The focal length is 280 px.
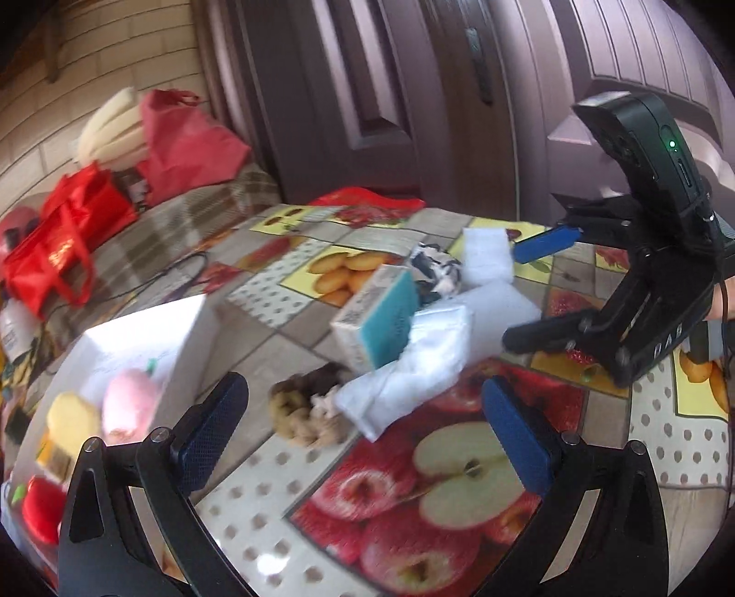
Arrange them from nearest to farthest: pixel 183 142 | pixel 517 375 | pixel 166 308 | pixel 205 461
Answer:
pixel 205 461
pixel 517 375
pixel 166 308
pixel 183 142

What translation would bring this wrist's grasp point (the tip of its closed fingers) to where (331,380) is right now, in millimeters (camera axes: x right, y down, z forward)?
(-20, 16, 45)

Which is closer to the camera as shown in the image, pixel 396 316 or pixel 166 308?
pixel 396 316

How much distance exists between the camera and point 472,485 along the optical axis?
11.5 cm

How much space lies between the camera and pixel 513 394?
0.089 m

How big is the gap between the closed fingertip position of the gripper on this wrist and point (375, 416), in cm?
2.8

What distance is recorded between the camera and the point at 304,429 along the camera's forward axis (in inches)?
5.76

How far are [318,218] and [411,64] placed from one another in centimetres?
42.9

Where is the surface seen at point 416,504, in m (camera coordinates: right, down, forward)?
(0.026, 0.103, 0.113)

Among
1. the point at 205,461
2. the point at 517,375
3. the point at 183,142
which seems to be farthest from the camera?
the point at 183,142

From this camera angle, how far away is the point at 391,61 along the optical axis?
50.0 centimetres

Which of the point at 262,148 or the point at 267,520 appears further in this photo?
the point at 262,148

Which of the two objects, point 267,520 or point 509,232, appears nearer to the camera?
point 267,520

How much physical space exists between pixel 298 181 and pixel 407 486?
0.821 metres

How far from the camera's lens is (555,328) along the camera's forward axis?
113mm

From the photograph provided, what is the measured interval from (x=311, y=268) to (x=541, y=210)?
1.628 ft

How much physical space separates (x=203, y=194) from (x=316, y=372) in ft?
2.016

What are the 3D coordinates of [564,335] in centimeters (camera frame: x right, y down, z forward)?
(9.6, 1.7, 11.0)

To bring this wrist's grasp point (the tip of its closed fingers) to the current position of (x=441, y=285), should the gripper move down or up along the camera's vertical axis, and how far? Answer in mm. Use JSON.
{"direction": "up", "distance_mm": 46}

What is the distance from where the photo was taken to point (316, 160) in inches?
31.40

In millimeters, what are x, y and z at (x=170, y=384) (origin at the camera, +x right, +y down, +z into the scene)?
(-143, 62, 167)

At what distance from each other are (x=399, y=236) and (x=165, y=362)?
0.316 m

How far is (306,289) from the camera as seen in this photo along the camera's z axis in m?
0.308

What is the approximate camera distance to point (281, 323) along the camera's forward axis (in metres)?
0.265

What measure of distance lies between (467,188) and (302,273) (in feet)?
1.123

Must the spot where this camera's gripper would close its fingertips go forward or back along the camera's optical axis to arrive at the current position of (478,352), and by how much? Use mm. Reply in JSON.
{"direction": "forward", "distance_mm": 49}

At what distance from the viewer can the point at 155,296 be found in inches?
15.76
